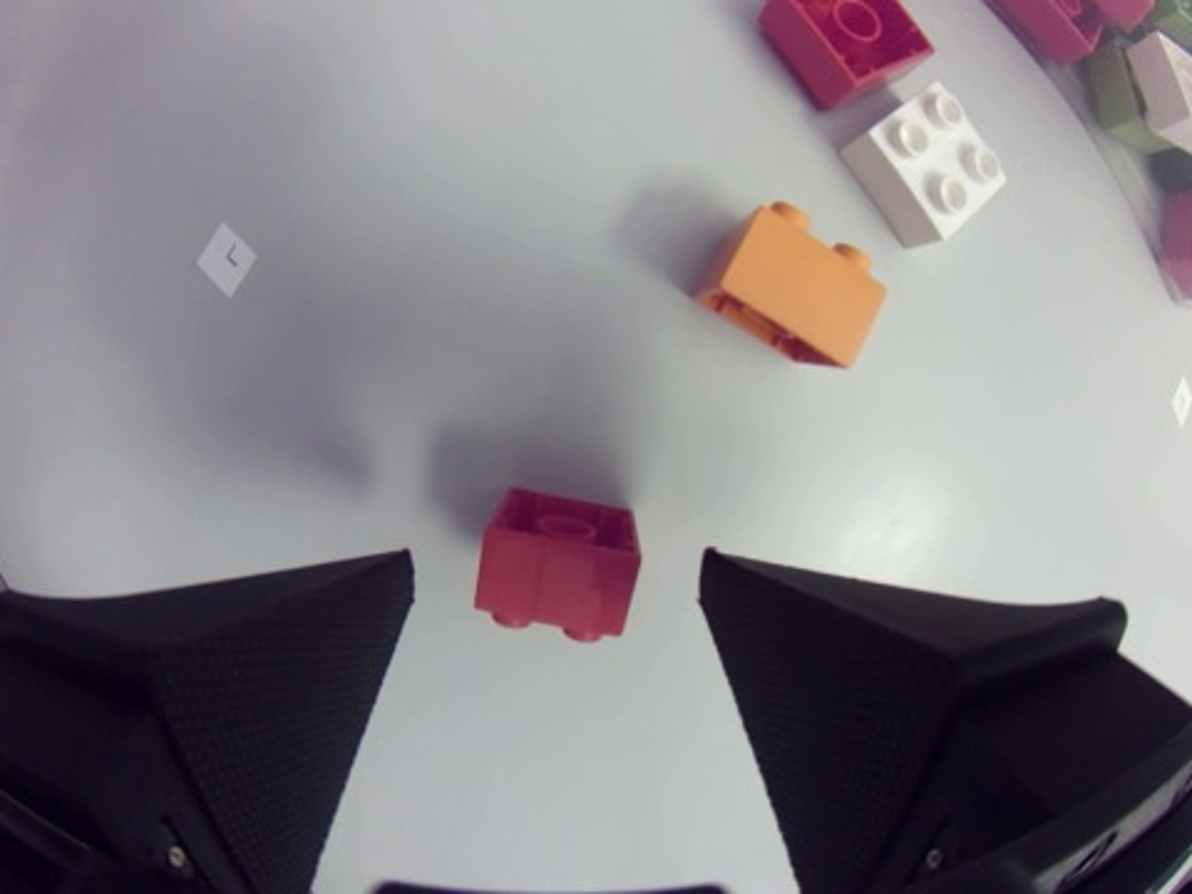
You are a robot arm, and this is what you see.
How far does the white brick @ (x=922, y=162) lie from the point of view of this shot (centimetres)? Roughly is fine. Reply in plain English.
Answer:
About 10 cm from the camera.
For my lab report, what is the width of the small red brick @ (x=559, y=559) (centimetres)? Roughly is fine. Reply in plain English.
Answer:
Roughly 3 cm.
